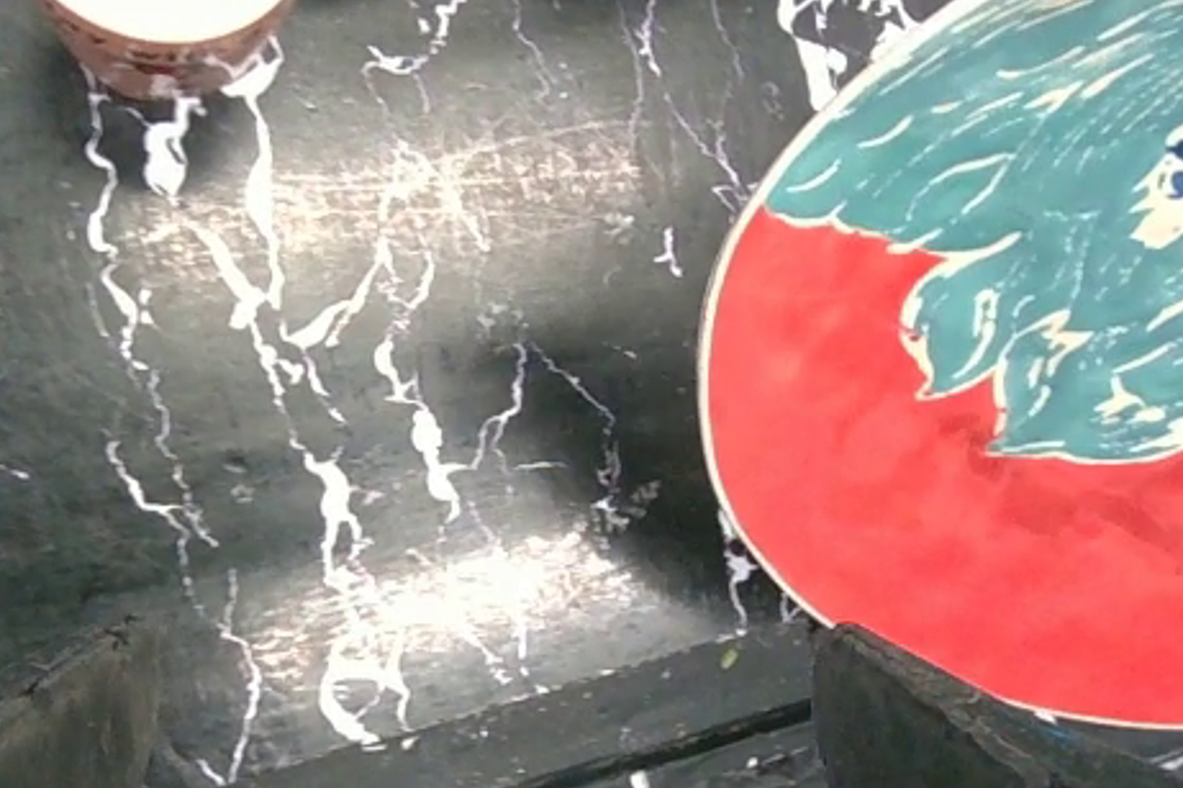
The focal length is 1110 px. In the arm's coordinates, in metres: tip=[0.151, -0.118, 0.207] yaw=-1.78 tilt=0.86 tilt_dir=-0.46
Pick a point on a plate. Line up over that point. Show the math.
Plate: pixel (1132, 447)
Spot straight below the gripper: (308, 538)
Offset right in the image: about 0.174 m
Offset up in the image: about 0.027 m
Image right, in the arm's axes = (cos(yaw), sin(yaw)) = (cos(-1.78), sin(-1.78)) = (-0.208, -0.978)
Image up, in the arm's axes = (-sin(yaw), cos(yaw)) = (0.978, -0.208)
Move = offset right * image right + offset up * image up = 0.174 * (-0.208, -0.978) + 0.027 * (0.978, -0.208) = (-0.010, -0.176) m
New position = tip + move = (0.151, -0.118) + (-0.010, -0.176) = (0.141, -0.294) m
Length of the move = sqrt((-0.010)^2 + (-0.176)^2) = 0.176 m
Already lined up (within 0.02 m)? 0.176 >= 0.02, so no
